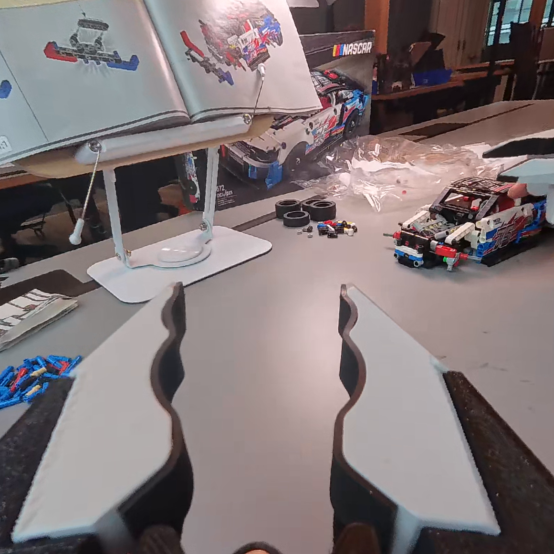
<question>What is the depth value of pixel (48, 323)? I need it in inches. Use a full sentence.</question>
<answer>From the lens, pixel (48, 323) is about 16.3 in away.</answer>
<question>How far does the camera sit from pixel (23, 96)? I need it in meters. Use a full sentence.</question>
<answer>The depth of pixel (23, 96) is 0.361 m.</answer>
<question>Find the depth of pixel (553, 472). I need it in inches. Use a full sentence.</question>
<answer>The range from the camera to pixel (553, 472) is 8.2 in.</answer>
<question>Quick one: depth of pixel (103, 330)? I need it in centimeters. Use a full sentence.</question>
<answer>The camera is separated from pixel (103, 330) by 39.4 cm.</answer>
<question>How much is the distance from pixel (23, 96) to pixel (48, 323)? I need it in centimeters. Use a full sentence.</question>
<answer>Pixel (48, 323) lies at a distance from pixel (23, 96) of about 21.7 cm.</answer>
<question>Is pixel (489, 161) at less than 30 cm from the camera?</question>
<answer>no</answer>
